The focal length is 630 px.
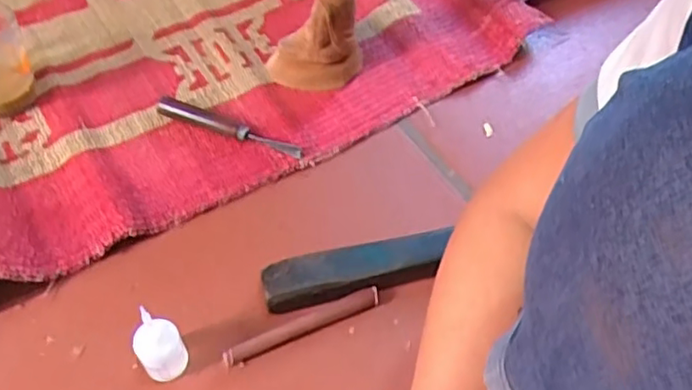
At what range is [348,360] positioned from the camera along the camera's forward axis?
1.826 feet

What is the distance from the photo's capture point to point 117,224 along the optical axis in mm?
599

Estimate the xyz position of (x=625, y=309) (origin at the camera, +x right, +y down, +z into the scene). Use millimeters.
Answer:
(73, 30, 164)

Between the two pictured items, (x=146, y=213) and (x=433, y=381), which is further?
(x=146, y=213)

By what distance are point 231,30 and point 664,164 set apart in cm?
70.9

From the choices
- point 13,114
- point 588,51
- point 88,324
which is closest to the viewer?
point 88,324

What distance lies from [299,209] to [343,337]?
15.3 cm

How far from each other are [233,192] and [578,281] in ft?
1.630

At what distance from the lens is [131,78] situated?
2.427 feet

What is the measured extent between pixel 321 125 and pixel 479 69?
0.210 meters

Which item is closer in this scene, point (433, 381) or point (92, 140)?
point (433, 381)

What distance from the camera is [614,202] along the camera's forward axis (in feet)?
0.512

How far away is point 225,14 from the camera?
2.633 ft

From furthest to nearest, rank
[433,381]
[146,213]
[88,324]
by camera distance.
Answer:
[146,213] → [88,324] → [433,381]

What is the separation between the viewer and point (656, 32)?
257 mm

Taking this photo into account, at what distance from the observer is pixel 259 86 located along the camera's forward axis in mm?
732

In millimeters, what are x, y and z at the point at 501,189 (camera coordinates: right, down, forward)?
(86, -3, 349)

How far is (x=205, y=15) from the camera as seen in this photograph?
79.3 centimetres

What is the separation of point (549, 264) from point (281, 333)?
380 mm

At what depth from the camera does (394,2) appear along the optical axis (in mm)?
817

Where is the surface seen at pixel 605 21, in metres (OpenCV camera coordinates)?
(0.339, -0.227, 0.827)

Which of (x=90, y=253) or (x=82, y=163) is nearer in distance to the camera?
(x=90, y=253)

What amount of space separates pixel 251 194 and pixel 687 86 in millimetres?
532
